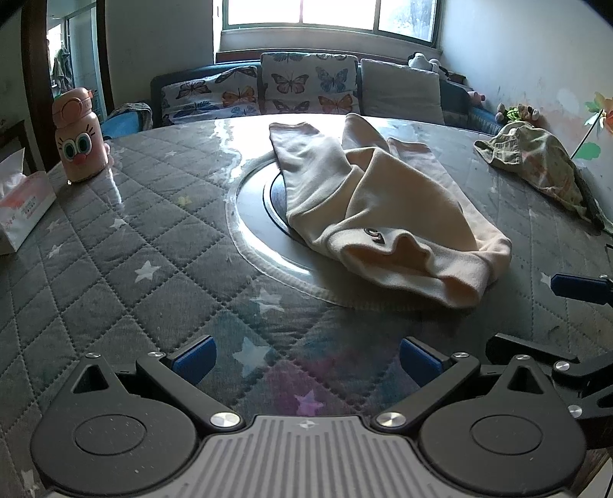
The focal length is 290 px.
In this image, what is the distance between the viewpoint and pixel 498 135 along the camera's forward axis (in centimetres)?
46.6

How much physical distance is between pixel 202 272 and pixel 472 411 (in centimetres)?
19.9

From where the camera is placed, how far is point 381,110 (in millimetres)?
1598

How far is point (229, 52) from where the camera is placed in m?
1.550

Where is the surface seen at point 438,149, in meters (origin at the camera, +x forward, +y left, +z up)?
(0.443, -0.234, 0.215)

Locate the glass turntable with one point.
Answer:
(253,230)

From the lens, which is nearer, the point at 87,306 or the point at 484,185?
the point at 87,306

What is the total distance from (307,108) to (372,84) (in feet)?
1.562

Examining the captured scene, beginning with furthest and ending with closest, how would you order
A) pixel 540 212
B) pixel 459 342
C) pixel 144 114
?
1. pixel 144 114
2. pixel 540 212
3. pixel 459 342

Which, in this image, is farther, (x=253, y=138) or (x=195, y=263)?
(x=253, y=138)

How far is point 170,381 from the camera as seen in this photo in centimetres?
7.4

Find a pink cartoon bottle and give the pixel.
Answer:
(78, 134)

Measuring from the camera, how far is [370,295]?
0.659 ft

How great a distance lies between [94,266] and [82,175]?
24.4cm

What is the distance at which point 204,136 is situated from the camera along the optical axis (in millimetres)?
431

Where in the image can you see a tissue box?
(21, 207)

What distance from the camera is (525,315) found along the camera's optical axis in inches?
7.43

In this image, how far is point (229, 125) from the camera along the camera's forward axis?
47.6 centimetres

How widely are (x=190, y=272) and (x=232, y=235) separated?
0.053 meters

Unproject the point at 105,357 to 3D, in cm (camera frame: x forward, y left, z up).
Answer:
(14.9, 13.7, -5.9)
